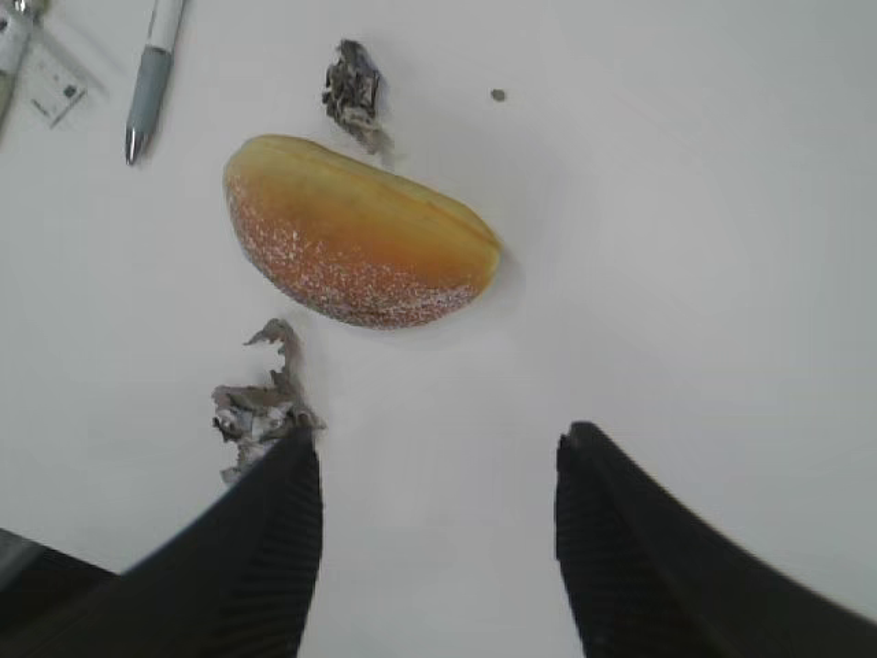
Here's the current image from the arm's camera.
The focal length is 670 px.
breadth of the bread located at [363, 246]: 58 mm
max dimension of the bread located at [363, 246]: 107 mm
